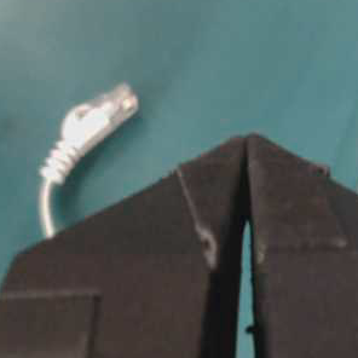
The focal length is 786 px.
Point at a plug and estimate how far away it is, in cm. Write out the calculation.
Pixel: (95, 118)
Opposite edges: (38, 208), (120, 84)
Apparent span = sqrt((120 - 38)^2 + (208 - 84)^2) = 149 px
Real span: about 4.9 cm
Depth = focal length * real span / apparent span = 786 * 4.9 / 149 = 25.8 cm
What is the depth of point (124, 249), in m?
0.09
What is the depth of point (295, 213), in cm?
10.1
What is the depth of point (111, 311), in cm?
7.7
